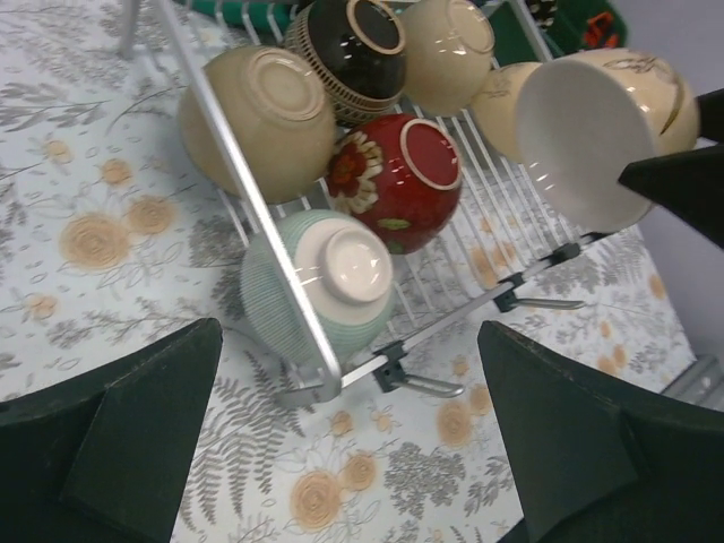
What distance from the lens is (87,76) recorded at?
0.323 meters

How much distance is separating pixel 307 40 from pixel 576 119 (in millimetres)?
203

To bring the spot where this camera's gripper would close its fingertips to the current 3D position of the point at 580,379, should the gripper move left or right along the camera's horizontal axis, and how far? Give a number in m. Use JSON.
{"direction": "right", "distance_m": 0.049}

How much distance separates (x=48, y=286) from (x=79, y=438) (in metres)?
0.249

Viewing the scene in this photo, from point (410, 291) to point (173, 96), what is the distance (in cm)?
26.2

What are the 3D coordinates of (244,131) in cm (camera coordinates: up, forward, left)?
(8.8, 27.1, 6.6)

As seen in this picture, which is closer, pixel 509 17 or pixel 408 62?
pixel 408 62

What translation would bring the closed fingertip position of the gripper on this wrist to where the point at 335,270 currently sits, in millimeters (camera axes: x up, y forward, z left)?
(21, 111, 9)

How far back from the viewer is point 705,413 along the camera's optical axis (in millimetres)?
71

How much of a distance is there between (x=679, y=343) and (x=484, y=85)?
1.620ft

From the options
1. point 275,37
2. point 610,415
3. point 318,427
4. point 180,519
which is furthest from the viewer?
point 275,37

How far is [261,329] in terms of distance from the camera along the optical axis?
28.0cm

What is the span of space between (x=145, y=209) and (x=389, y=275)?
18.3 cm

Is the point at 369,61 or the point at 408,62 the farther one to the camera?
the point at 408,62

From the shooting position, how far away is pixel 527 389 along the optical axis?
110 millimetres

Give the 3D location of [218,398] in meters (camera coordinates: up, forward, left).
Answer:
(-0.085, 0.307, 0.093)

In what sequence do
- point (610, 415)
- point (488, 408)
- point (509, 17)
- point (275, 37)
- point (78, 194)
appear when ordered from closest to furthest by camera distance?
point (610, 415), point (78, 194), point (275, 37), point (488, 408), point (509, 17)

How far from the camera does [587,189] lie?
0.289 meters

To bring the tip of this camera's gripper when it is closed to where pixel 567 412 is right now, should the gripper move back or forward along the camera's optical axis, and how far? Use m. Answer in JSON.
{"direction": "back", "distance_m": 0.060}

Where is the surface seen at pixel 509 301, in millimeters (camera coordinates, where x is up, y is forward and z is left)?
(-24, 406, -143)

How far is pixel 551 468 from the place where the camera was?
96 mm

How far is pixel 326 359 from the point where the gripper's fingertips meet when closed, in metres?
0.106

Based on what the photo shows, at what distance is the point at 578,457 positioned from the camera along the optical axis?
3.33 inches

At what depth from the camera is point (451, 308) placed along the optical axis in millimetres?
440

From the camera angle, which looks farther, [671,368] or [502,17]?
[671,368]

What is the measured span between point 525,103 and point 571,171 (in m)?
0.055

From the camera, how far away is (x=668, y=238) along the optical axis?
2.241 feet
